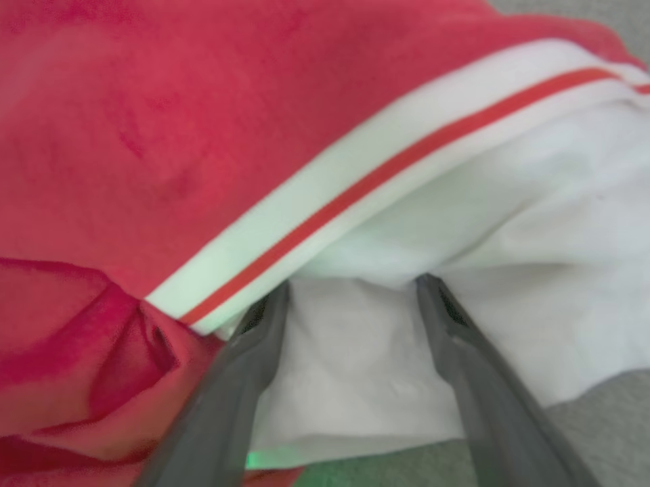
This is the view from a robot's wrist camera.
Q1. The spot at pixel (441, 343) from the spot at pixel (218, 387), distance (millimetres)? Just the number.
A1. 53

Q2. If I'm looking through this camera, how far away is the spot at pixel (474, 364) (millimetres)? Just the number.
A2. 73

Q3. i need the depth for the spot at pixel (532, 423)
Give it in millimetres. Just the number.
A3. 58

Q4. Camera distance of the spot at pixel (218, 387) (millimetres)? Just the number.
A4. 70

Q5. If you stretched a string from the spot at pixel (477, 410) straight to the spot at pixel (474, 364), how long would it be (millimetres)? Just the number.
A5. 10

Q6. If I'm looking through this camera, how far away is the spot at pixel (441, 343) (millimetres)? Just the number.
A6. 83

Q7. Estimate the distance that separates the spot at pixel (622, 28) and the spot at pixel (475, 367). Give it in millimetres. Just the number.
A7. 129

